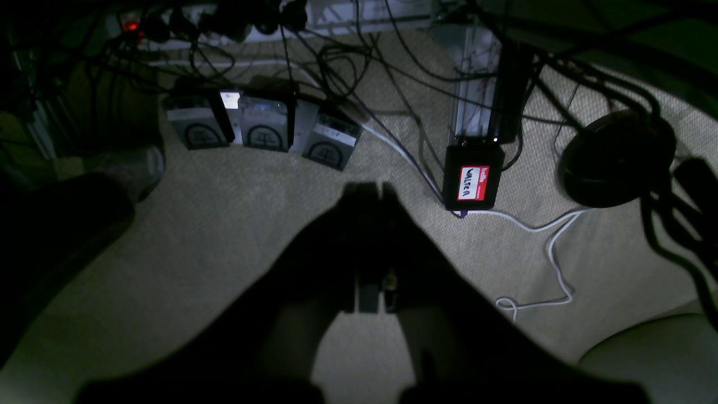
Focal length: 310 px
Tell me how far into the scene the surface at (653, 104) sits, measured from the camera.
Answer: around 58.6 centimetres
As seen in the photo, which lies farther from the camera: the surface at (537, 320) or the surface at (426, 94)?
Answer: the surface at (537, 320)
What's the distance to the surface at (145, 69) from the camera position?
Answer: around 55.0 centimetres
distance from the surface at (653, 104) to the surface at (430, 123)?
Answer: around 43.7 centimetres
Guess how far the surface at (263, 80) is from the lens.
Answer: around 57.6 centimetres
Does the surface at (347, 70) lie beyond 37 centimetres of the camera? Return a boolean.
Answer: true
How far from the surface at (537, 320) is the surface at (145, 69)?
Answer: around 119.2 centimetres
